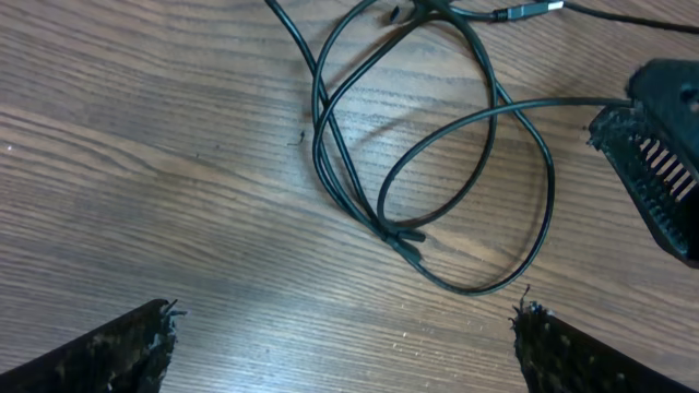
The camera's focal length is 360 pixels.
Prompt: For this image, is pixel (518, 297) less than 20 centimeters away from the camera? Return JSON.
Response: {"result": false}

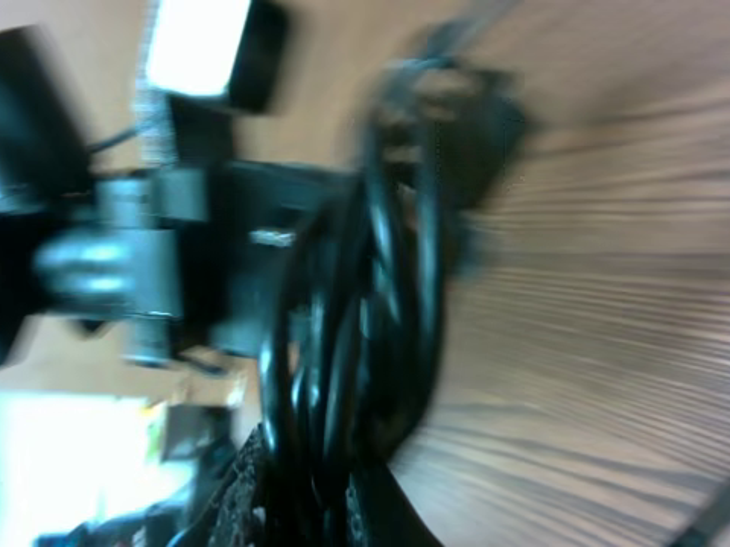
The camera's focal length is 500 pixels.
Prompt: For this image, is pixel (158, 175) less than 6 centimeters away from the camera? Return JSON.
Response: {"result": false}

